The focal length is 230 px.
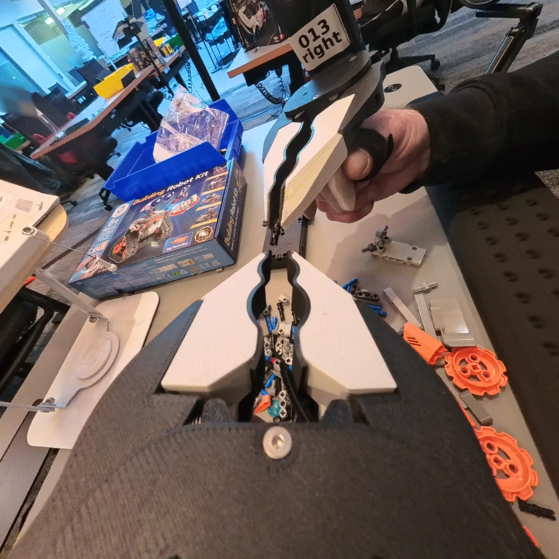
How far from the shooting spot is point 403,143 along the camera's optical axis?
19.0cm

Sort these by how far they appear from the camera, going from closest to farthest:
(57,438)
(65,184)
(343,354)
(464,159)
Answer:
(343,354) → (464,159) → (57,438) → (65,184)

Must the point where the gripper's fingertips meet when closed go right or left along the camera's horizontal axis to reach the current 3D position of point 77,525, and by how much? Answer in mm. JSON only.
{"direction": "left", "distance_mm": 34}

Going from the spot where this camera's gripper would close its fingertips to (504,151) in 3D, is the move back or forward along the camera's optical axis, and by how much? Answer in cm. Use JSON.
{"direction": "forward", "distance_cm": 7.4}

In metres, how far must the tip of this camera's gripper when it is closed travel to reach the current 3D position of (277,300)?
0.166

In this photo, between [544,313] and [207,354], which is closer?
[207,354]

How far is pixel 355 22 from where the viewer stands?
0.570 ft

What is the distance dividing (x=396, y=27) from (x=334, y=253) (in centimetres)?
179.4

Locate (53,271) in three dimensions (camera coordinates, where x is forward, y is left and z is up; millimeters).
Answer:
(2370, 2285, 78)

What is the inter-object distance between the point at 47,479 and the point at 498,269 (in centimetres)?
55.6

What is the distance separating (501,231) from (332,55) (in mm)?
226

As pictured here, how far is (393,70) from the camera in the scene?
1.914 metres

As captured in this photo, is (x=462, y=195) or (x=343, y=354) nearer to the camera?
(x=343, y=354)

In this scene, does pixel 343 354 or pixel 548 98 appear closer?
pixel 343 354

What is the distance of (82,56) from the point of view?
4.752m

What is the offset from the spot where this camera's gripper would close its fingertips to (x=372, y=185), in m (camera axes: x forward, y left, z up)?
(0.061, -0.084, 0.070)

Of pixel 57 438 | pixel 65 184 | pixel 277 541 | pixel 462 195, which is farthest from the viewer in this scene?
pixel 65 184

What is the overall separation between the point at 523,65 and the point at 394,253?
89.08 inches

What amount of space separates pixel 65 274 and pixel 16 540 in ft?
8.720

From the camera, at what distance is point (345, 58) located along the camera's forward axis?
0.612 feet

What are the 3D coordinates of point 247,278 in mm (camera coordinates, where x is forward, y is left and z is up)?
(108, 15, 0)

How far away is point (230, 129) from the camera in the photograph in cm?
60.3

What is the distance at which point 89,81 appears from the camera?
2.748 metres

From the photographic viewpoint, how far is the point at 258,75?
1.464 meters

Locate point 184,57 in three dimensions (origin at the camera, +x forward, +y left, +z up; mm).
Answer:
(2963, 1197, 2801)

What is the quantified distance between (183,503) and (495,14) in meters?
0.731

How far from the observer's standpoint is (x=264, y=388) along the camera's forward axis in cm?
25.2
